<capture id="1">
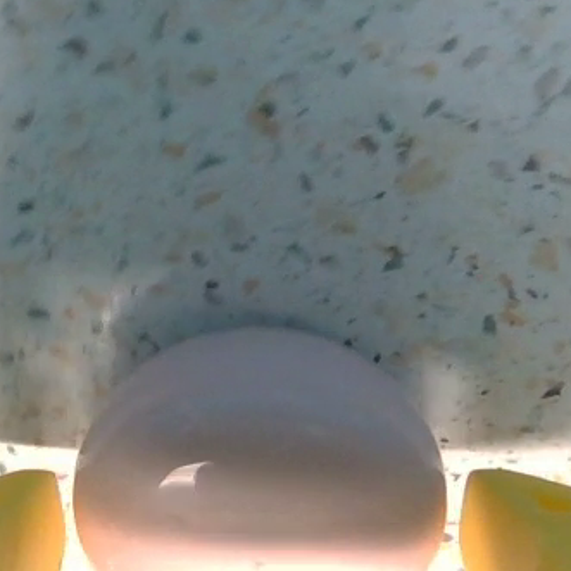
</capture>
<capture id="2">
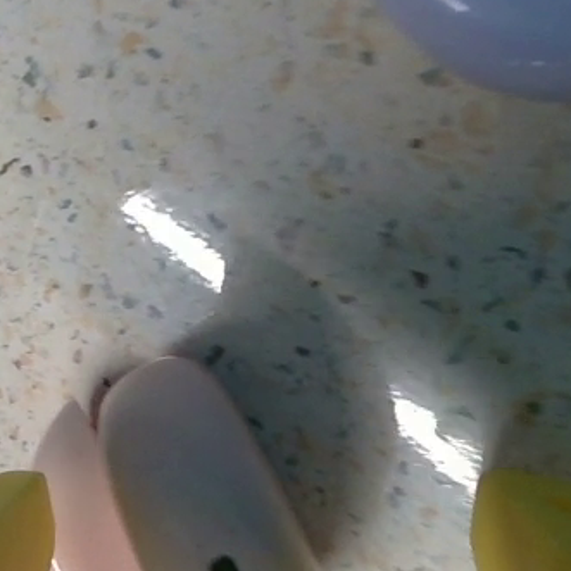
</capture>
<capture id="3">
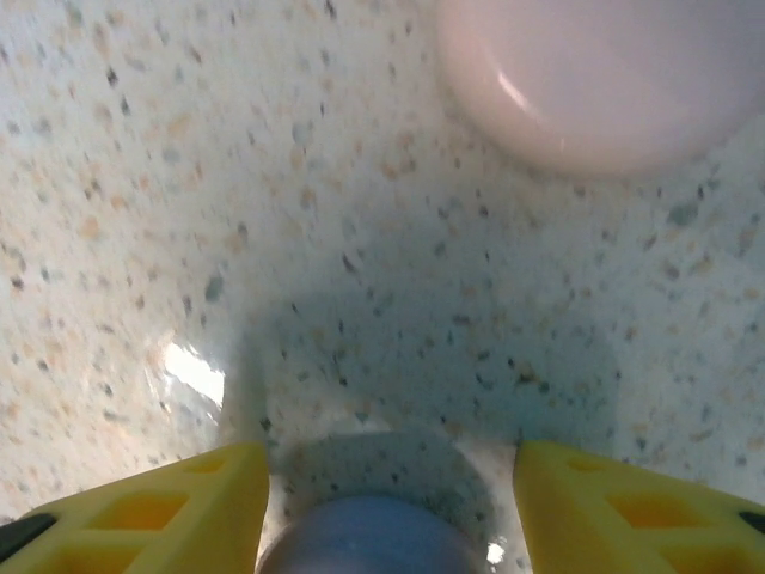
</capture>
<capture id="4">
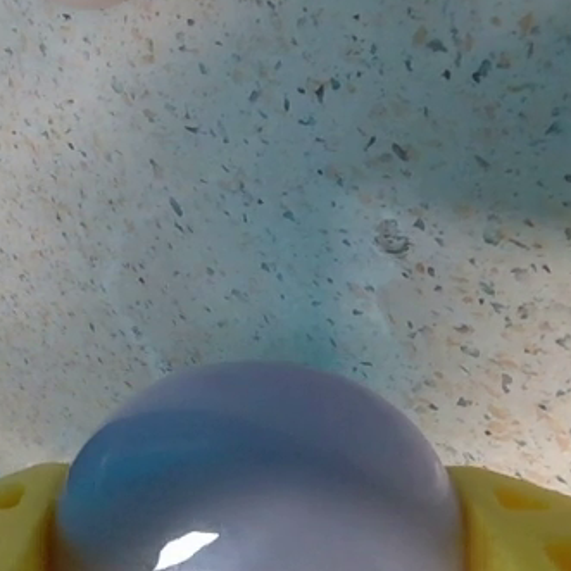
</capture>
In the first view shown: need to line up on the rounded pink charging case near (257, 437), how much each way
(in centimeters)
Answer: 0.1 to the left / 1.8 up
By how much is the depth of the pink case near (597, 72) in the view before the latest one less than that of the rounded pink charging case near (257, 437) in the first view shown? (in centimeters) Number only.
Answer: 2.0
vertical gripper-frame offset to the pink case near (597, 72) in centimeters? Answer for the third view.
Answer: 7.1 up
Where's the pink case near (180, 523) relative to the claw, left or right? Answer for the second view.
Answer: left
